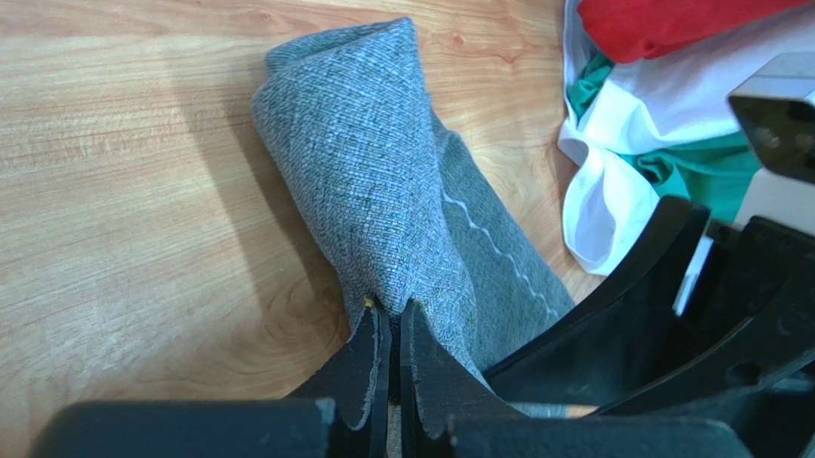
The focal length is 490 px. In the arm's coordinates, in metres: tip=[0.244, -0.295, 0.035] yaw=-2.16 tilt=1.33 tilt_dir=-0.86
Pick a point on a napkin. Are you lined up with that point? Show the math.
Napkin: at (379, 171)
Going straight down, the gripper lands at: (334, 327)
Error right in the picture ≈ -0.019 m, after correcting for the viewing angle (in raw pixels, the point is right of the landing spot)
Error up in the picture ≈ 0.038 m
Picture right, in the arm's axes = (cos(yaw), sin(yaw)) = (cos(-2.16), sin(-2.16)) = (-0.556, -0.831)
Picture up, in the arm's axes = (-sin(yaw), cos(yaw)) = (0.831, -0.556)
Move = error right × picture right + error up × picture up = -0.019 × (-0.556, -0.831) + 0.038 × (0.831, -0.556) = (0.042, -0.005) m
Goal = tip + move = (0.244, -0.295) + (0.042, -0.005) = (0.286, -0.300) m
Length of the move = √(0.042² + (-0.005)²) = 0.042 m
Lined up (within 0.02 m)? 0.042 ≥ 0.02, so no
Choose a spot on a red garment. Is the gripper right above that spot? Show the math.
Red garment: at (701, 10)
Going straight down, the gripper lands at: (334, 327)
Error right in the picture ≈ 0.224 m
Error up in the picture ≈ 0.241 m
Picture right, in the arm's axes = (cos(yaw), sin(yaw)) = (cos(-2.16), sin(-2.16)) = (-0.556, -0.831)
Picture up, in the arm's axes = (-sin(yaw), cos(yaw)) = (0.831, -0.556)
Move = error right × picture right + error up × picture up = 0.224 × (-0.556, -0.831) + 0.241 × (0.831, -0.556) = (0.076, -0.320) m
Goal = tip + move = (0.244, -0.295) + (0.076, -0.320) = (0.320, -0.615) m
Length of the move = √(0.076² + (-0.320)²) = 0.329 m
Lined up (within 0.02 m)? 0.329 ≥ 0.02, so no
